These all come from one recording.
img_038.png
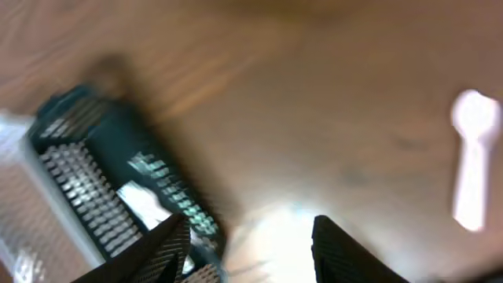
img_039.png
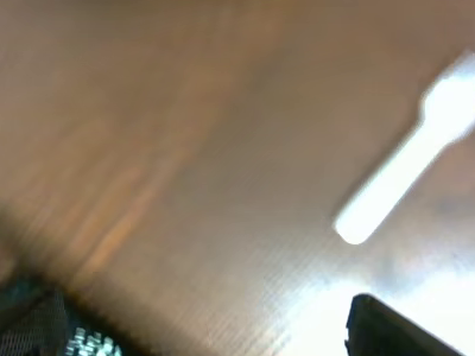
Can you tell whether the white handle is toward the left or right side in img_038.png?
right
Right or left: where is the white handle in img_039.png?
right
